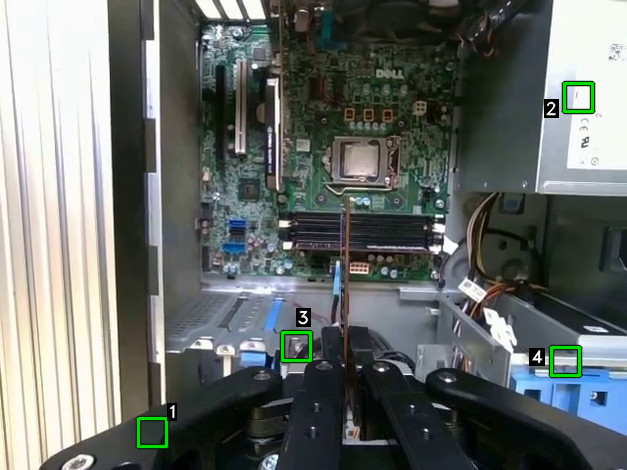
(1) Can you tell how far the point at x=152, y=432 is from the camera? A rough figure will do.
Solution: 3 inches
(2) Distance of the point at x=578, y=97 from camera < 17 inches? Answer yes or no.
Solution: Yes
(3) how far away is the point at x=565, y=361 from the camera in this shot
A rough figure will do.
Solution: 10 inches
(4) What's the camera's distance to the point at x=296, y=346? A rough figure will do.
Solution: 14 inches
